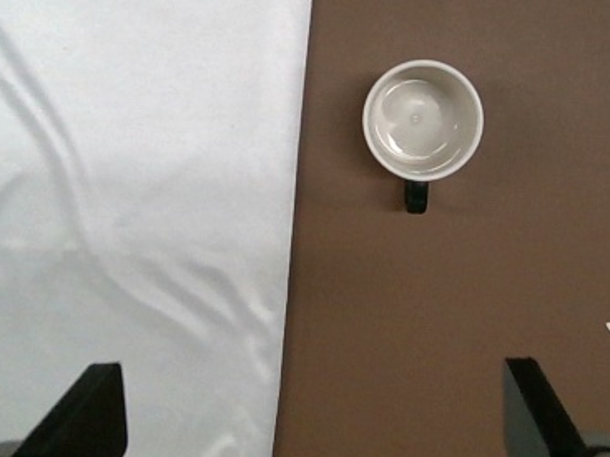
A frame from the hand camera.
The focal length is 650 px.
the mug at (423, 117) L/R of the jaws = right
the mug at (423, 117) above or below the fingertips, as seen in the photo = above
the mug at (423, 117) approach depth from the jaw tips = 42.6 cm
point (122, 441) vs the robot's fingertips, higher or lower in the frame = lower
